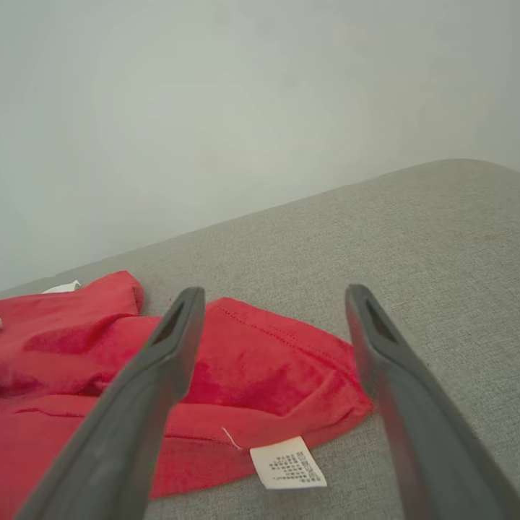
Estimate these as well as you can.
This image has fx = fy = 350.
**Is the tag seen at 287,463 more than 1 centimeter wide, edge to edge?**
yes

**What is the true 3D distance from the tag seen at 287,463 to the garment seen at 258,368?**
approx. 2.2 inches

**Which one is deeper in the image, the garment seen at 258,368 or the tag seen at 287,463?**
the garment

